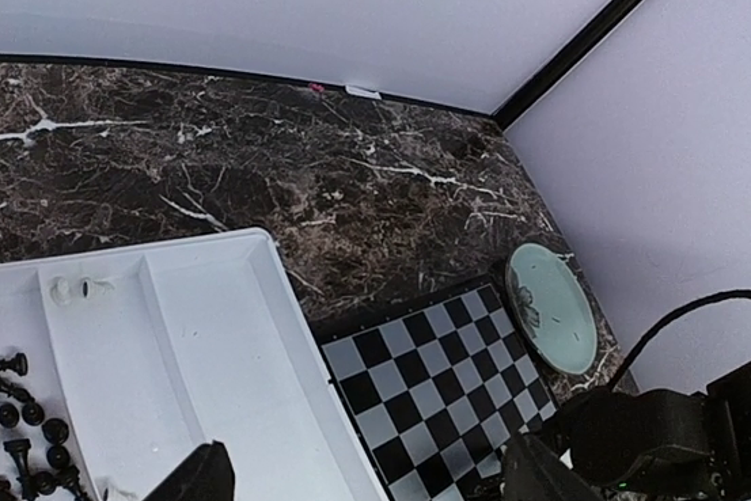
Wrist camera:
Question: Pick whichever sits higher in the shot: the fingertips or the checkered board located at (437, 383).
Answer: In the shot, the checkered board located at (437, 383) appears higher than the fingertips.

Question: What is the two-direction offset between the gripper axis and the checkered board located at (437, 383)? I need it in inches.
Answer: Move the gripper 2.8 inches right and 8.7 inches down.

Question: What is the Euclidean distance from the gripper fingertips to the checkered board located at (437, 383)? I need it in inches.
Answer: Close to 13.6 inches.

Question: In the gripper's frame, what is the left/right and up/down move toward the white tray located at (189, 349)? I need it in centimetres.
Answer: Aligning the claw with the white tray located at (189, 349) in the gripper's frame takes 12.9 centimetres left and 13.3 centimetres down.

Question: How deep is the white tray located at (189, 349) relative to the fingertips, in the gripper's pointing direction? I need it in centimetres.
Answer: About 19.3 centimetres along the axis.

